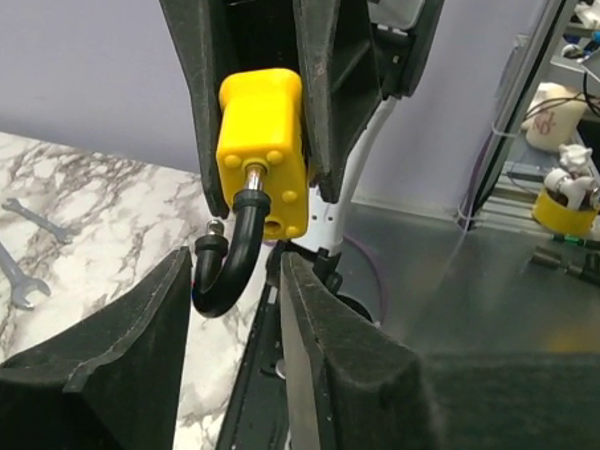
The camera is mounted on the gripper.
Prompt: Which is further off, the black shackle seen at (248, 236) or pixel (401, 44)?
Response: Of the black shackle seen at (248, 236) and pixel (401, 44), the one farther from the camera is pixel (401, 44).

Prompt: distance camera pixel (364, 29)
(in mm) Roughly is fine.
Response: The depth of pixel (364, 29) is 203 mm.

Prompt: Compute the depth of pixel (511, 110) in camera coordinates. (in mm) Roughly is fine.
Response: From where the picture was taken, pixel (511, 110) is about 760 mm away.

